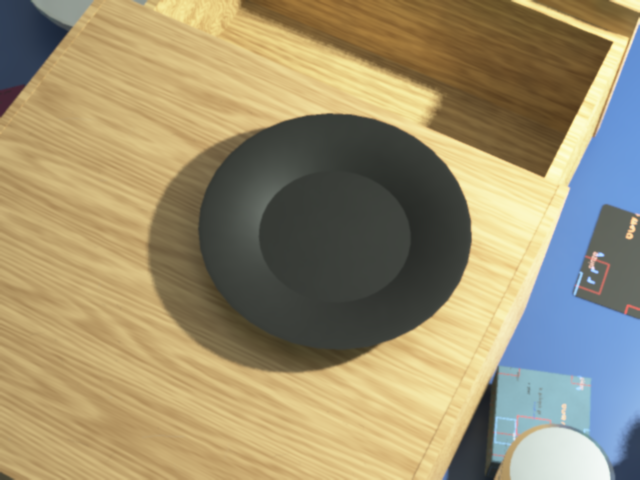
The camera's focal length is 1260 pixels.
Q: What is the distance between the camera and the plate at (335, 231), in centimeters?
A: 75.1 cm
Q: Point (499, 462) is how far from the camera, in centimeters?
A: 83.0 cm
Q: what depth is point (410, 109) at
Answer in centimeters.
A: 99.6 cm
